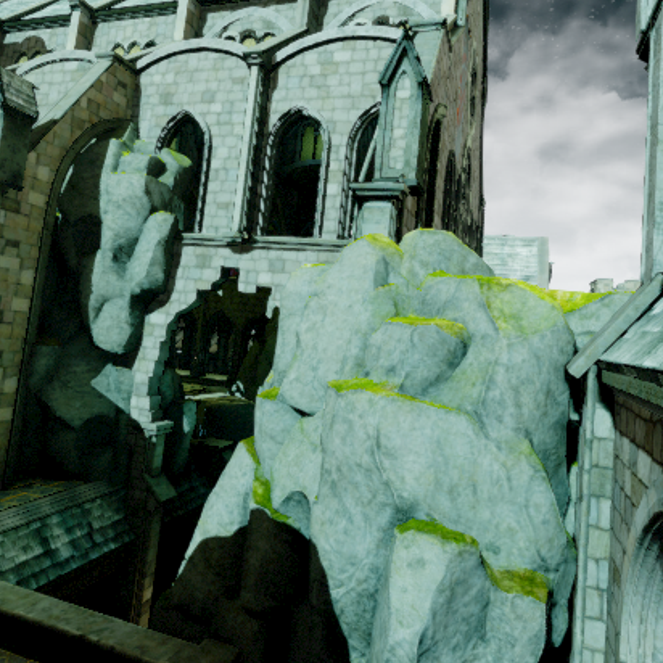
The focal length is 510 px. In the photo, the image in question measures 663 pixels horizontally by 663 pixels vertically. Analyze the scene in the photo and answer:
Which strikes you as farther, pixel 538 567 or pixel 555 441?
pixel 555 441

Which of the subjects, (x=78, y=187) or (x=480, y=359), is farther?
(x=78, y=187)

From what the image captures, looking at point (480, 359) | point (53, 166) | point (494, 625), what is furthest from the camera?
point (53, 166)

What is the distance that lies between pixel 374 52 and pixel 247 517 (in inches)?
556

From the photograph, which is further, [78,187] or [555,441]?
[78,187]

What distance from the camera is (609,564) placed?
7124mm

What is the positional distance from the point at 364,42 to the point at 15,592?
56.0 ft

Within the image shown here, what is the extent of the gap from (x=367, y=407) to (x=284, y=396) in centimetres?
301

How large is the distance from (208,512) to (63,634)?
2.99 metres

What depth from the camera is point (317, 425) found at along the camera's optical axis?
385 inches

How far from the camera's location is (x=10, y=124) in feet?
48.5

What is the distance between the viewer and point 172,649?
9.62 meters

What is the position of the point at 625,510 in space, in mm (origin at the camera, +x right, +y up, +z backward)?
(3529, -2116, -6298)

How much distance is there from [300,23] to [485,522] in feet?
64.1

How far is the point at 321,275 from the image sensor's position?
35.3 ft

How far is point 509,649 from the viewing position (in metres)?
6.76

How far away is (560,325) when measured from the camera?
775 centimetres

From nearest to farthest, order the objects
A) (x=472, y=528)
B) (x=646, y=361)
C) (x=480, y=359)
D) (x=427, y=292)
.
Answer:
(x=646, y=361)
(x=472, y=528)
(x=480, y=359)
(x=427, y=292)

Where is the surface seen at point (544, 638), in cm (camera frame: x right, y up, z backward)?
(268, -378, -677)

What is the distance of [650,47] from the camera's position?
7.59 m

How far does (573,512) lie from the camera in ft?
27.5

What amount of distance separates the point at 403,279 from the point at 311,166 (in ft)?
74.7

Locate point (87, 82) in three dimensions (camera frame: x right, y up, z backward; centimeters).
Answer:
(-842, 866, -1734)
